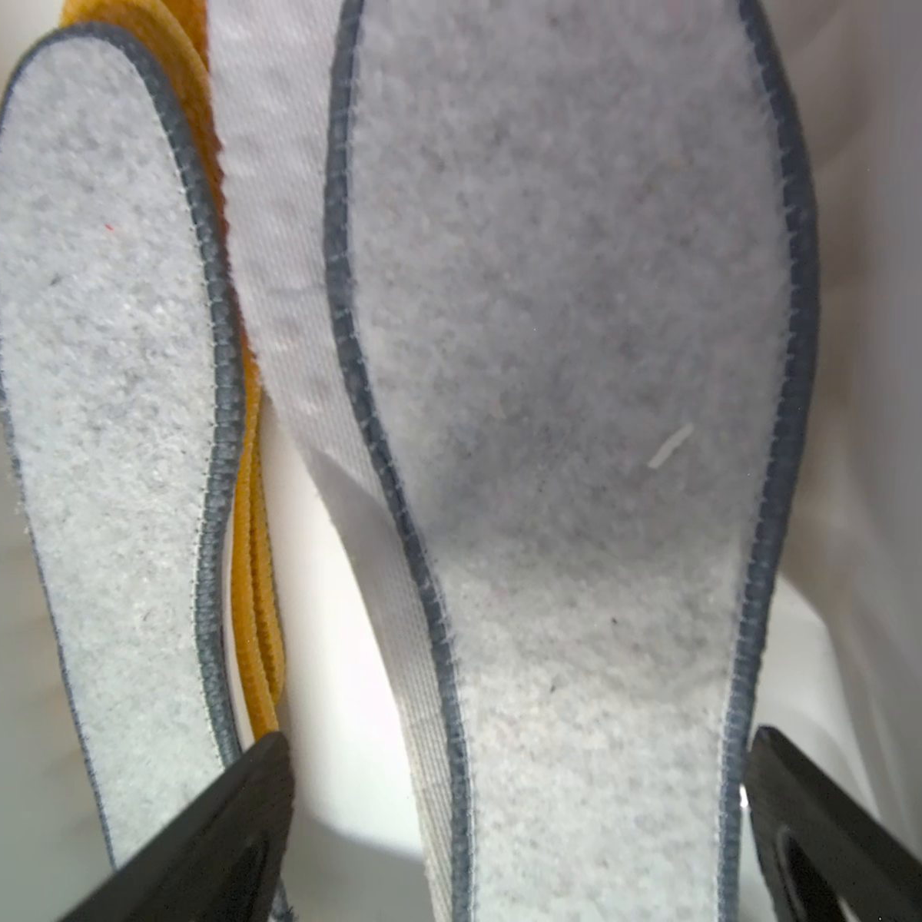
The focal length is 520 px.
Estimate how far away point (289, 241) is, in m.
0.096
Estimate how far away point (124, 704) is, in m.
0.153
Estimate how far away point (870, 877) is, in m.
0.066
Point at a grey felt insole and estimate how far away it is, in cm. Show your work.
Position in the image: (572, 203)
Edges: (372, 461), (797, 461)
Apparent size = 797 - 372 = 425 px
Actual size ≈ 7.5 cm
Distance = focal length · actual size / apparent size = 520 · 7.5 / 425 = 9.2 cm
